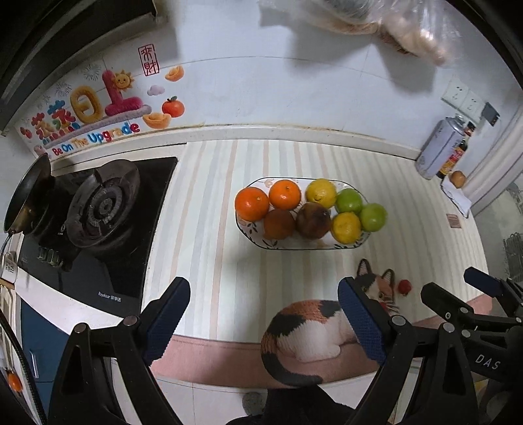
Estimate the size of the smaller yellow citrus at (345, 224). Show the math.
Real size: about 5.6 cm
Endpoints: (344, 212), (347, 244)
Size in the image = sqrt((347 - 344)^2 + (244 - 212)^2) = 32 px
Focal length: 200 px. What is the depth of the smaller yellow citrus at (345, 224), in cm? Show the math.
Depth = focal length * real size / size in the image = 200 * 5.6 / 32 = 35.0 cm
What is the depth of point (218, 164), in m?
0.462
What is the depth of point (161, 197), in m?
0.413
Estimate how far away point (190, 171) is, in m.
0.452
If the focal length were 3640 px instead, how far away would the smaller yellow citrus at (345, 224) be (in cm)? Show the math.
Depth = focal length * real size / size in the image = 3640 * 5.6 / 32 = 637.0 cm
